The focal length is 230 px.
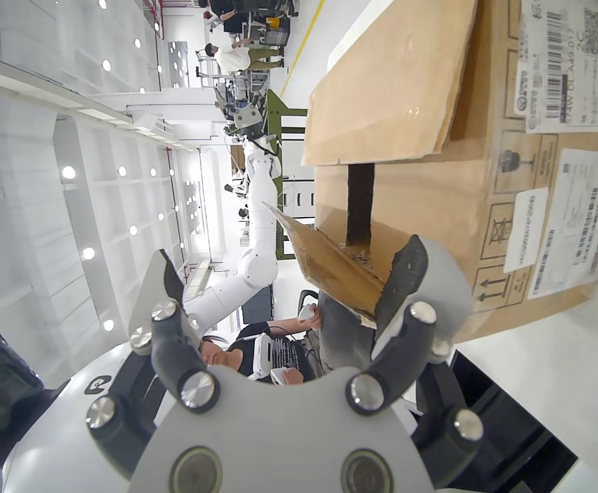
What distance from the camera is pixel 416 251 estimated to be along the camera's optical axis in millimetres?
87

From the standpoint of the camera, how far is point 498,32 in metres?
0.090

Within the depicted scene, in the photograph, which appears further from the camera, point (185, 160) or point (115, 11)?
point (185, 160)

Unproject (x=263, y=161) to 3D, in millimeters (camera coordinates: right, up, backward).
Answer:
(-77, 216, -635)

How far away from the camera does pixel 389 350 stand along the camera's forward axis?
66mm

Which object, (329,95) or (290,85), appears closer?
(329,95)

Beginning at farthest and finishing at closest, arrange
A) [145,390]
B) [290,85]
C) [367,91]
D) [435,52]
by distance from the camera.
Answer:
[290,85] > [367,91] > [435,52] > [145,390]

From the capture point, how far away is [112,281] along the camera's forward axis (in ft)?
16.342

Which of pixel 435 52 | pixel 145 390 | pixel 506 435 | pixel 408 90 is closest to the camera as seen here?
pixel 145 390

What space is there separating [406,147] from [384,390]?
0.130 m

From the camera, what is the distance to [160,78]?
562.8cm

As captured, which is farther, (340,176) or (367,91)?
(340,176)

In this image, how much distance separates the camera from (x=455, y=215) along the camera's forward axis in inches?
5.13

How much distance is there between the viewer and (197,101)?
5.145 m

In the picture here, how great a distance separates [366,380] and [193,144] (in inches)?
295.04

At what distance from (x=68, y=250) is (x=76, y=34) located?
13.278 feet

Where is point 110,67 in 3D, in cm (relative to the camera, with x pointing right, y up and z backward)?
(-385.4, 365.1, -443.6)

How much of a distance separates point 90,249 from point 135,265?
1.227 m

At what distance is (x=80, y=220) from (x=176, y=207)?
2794 millimetres

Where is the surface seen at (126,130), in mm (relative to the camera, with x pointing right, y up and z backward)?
(-4254, 2761, -5574)

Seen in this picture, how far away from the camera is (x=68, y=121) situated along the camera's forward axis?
4098 mm

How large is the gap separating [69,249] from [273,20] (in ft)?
17.612

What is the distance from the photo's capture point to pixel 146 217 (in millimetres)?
6152
